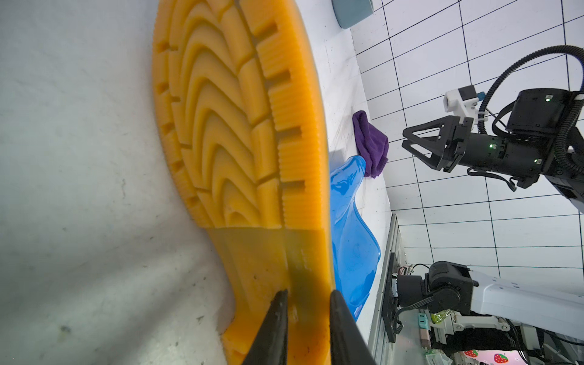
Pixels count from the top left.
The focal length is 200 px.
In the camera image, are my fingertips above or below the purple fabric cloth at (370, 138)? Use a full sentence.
In the camera image, the fingertips are below the purple fabric cloth at (370, 138).

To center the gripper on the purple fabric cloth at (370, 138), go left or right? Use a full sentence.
With respect to the fingers, the purple fabric cloth is located on the right.

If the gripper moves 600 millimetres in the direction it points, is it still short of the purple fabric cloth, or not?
no

